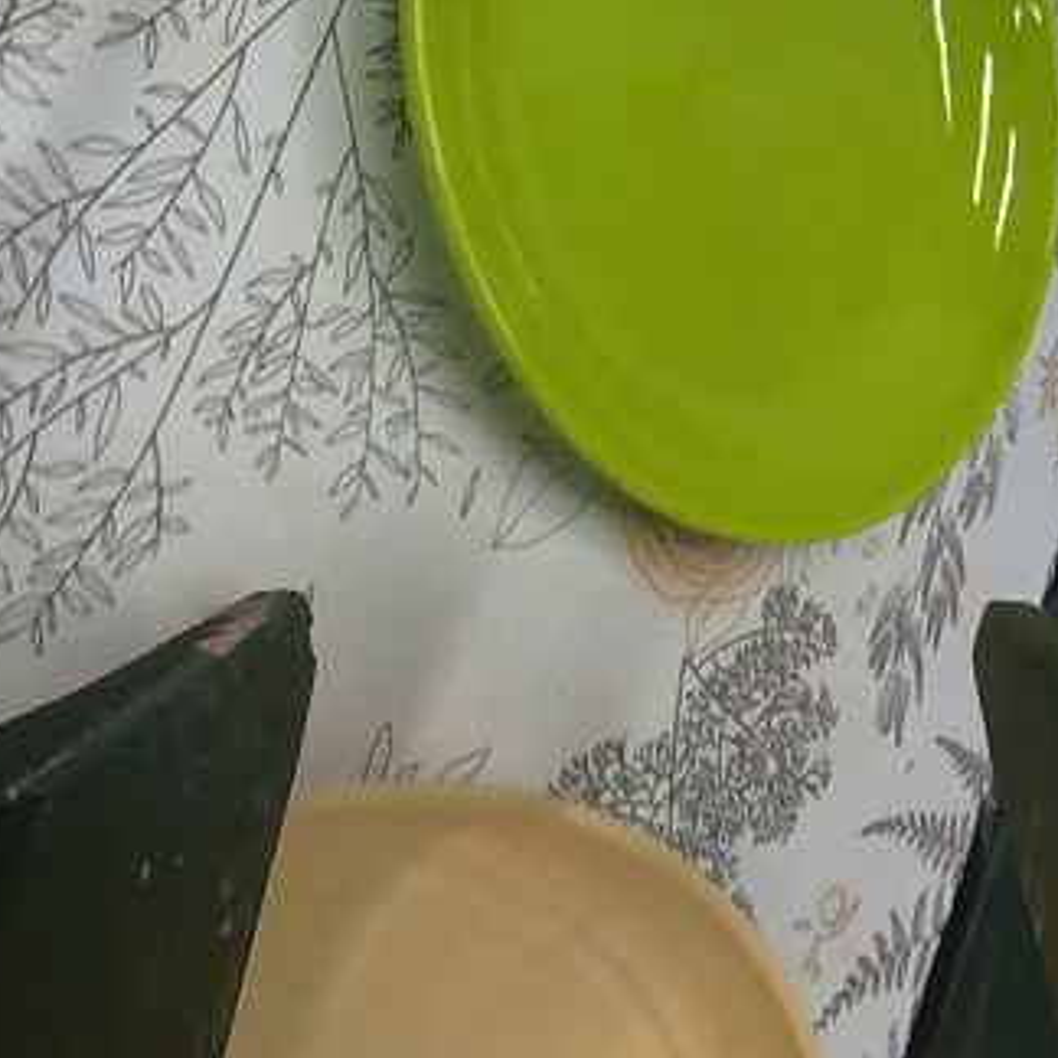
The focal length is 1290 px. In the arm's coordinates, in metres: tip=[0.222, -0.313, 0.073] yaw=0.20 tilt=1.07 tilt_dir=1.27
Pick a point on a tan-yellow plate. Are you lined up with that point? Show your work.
Tan-yellow plate: pixel (517, 1030)
Spot straight below the gripper: (412, 593)
Error right in the picture ≈ 0.017 m
Error up in the picture ≈ -0.069 m
Picture right, in the arm's axes = (cos(yaw), sin(yaw)) = (cos(0.20), sin(0.20)) = (0.980, 0.199)
Picture up, in the arm's axes = (-sin(yaw), cos(yaw)) = (-0.199, 0.980)
Move = error right · picture right + error up · picture up = 0.017 · (0.980, 0.199) + (-0.069) · (-0.199, 0.980) = (0.030, -0.064) m
Target = tip + move = (0.222, -0.313) + (0.030, -0.064) = (0.252, -0.377) m
Distance to move = √(0.030² + (-0.064)²) = 0.071 m
Lined up (within 0.02 m)? 0.071 ≥ 0.02, so no
